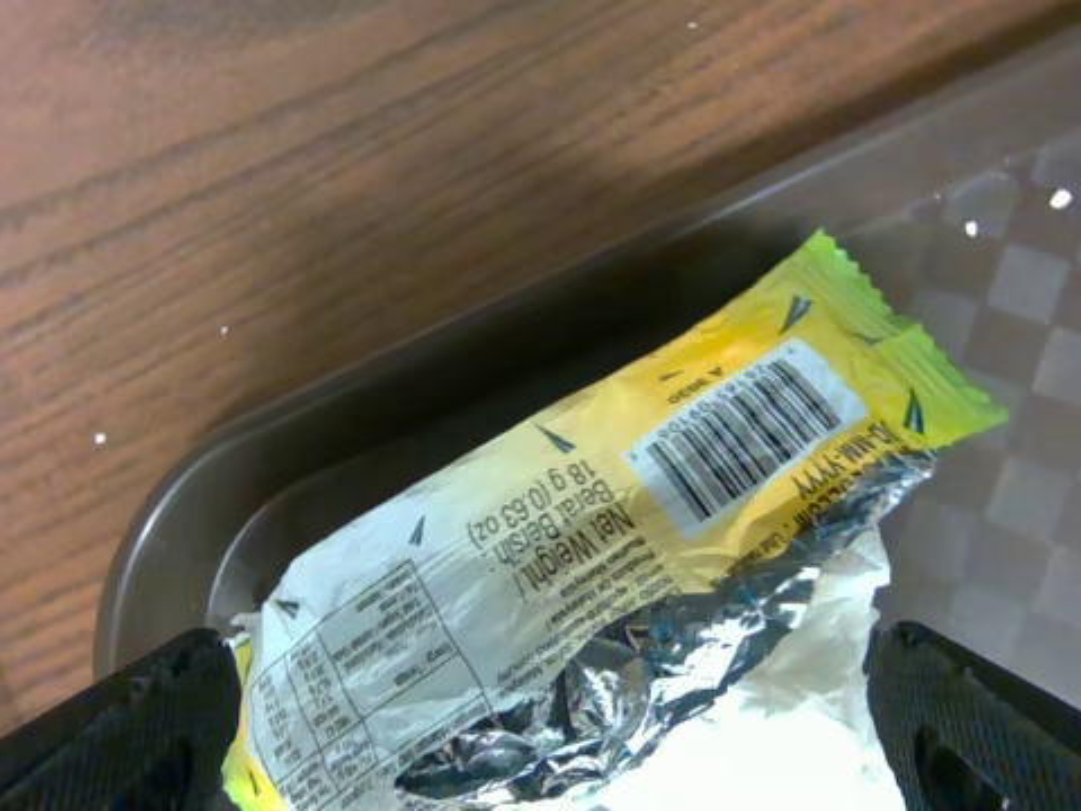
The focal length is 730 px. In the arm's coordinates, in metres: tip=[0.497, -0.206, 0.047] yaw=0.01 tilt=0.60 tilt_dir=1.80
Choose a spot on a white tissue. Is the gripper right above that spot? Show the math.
White tissue: pixel (820, 722)
Where the gripper would land: (546, 655)
Offset right in the picture ≈ 0.039 m
Offset up in the picture ≈ -0.010 m
Picture right, in the arm's axes = (cos(yaw), sin(yaw)) = (cos(0.01), sin(0.01)) = (1.000, 0.010)
Picture up, in the arm's axes = (-sin(yaw), cos(yaw)) = (-0.010, 1.000)
Move = offset right * picture right + offset up * picture up = 0.039 * (1.000, 0.010) + (-0.010) * (-0.010, 1.000) = (0.039, -0.010) m
Target = tip + move = (0.497, -0.206) + (0.039, -0.010) = (0.536, -0.216) m
Length of the move = sqrt(0.039^2 + (-0.010)^2) = 0.040 m
Lined up (within 0.02 m)? 0.040 >= 0.02, so no
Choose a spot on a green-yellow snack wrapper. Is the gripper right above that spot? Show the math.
Green-yellow snack wrapper: pixel (654, 508)
Where the gripper would land: (546, 655)
Offset right in the picture ≈ 0.015 m
Offset up in the picture ≈ 0.021 m
Picture right, in the arm's axes = (cos(yaw), sin(yaw)) = (cos(0.01), sin(0.01)) = (1.000, 0.010)
Picture up, in the arm's axes = (-sin(yaw), cos(yaw)) = (-0.010, 1.000)
Move = offset right * picture right + offset up * picture up = 0.015 * (1.000, 0.010) + 0.021 * (-0.010, 1.000) = (0.015, 0.021) m
Target = tip + move = (0.497, -0.206) + (0.015, 0.021) = (0.512, -0.185) m
Length of the move = sqrt(0.015^2 + 0.021^2) = 0.026 m
Lined up (within 0.02 m)? 0.026 >= 0.02, so no
